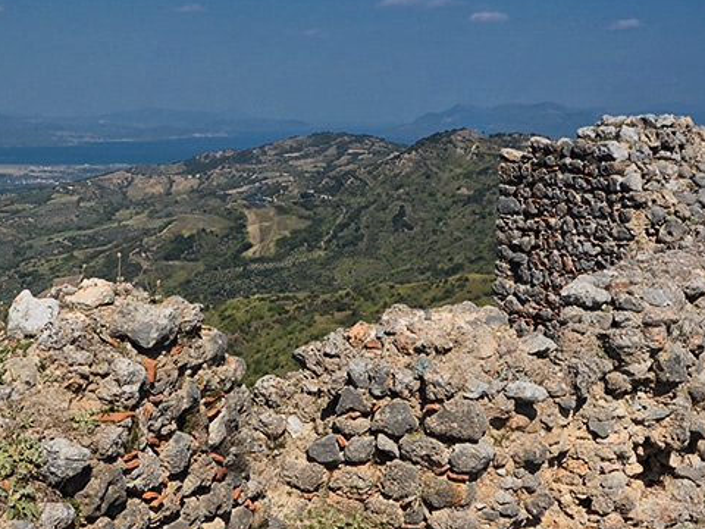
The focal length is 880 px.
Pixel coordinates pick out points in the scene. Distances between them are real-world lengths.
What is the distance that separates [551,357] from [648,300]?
5.32 ft

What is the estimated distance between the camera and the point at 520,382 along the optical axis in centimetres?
1039

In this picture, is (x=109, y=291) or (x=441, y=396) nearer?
(x=109, y=291)

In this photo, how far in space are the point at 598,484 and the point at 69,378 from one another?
21.3ft

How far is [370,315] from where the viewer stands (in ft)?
234

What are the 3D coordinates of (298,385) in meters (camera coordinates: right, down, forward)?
(-0.67, 1.48, 10.56)

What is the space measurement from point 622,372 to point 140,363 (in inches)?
246

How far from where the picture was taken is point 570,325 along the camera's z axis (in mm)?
12061

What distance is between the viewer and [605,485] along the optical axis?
10.9 m

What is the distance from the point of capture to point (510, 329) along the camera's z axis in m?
11.3

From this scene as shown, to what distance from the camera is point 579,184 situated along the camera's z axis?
16.5 m

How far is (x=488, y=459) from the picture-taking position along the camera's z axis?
32.6 ft

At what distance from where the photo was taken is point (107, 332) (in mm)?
7936

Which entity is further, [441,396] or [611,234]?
[611,234]

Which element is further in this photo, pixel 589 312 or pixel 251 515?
pixel 589 312

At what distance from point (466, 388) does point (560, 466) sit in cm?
183

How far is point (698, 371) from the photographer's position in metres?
11.8

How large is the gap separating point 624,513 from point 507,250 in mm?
7315

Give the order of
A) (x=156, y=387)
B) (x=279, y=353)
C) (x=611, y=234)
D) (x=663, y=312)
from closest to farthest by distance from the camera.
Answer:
(x=156, y=387), (x=663, y=312), (x=611, y=234), (x=279, y=353)

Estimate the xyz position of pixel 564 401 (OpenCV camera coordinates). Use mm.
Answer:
(2384, 1642, 10867)

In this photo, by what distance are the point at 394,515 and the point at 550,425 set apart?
213 cm

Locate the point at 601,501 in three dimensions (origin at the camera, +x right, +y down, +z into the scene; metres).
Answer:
(2.82, 2.81, 10.89)

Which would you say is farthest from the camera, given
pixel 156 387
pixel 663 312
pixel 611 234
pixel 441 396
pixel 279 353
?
pixel 279 353
